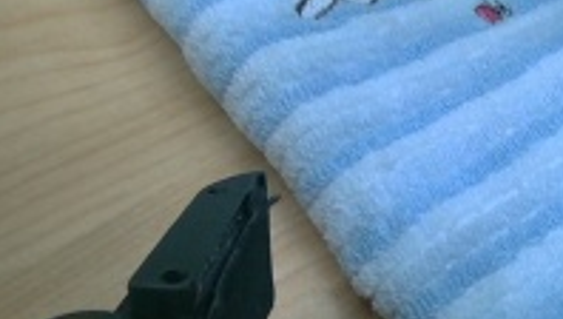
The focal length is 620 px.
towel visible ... yep
